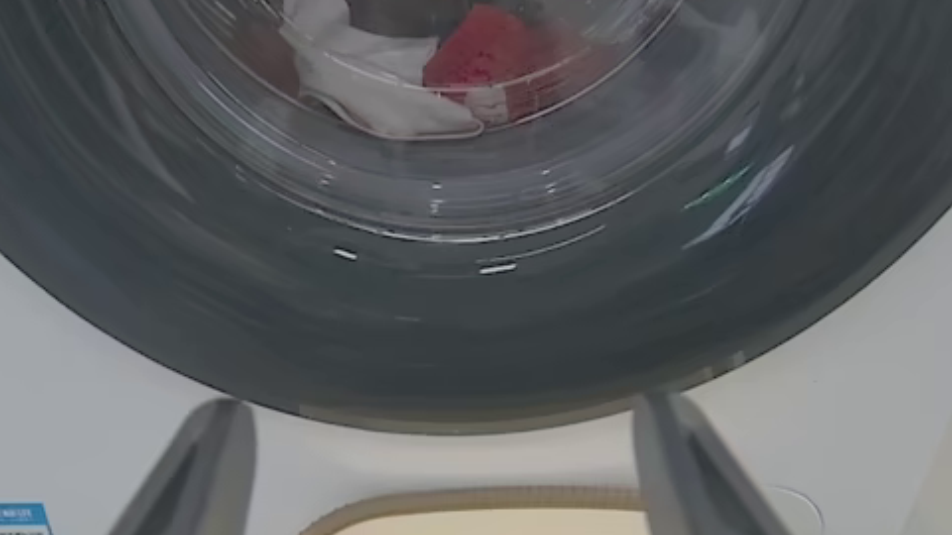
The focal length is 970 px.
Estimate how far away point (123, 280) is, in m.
0.433
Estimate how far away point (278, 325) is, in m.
0.446
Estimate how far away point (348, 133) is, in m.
0.447
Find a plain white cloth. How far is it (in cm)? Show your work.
Location: (359, 70)
Edges: (283, 11), (470, 134)
Span in the image = √((470 − 283)² + (134 − 11)²) = 224 px
Actual span ≈ 10.3 cm
Depth = focal length × actual span ÷ span in the image = 970 × 10.3 ÷ 224 = 44.6 cm
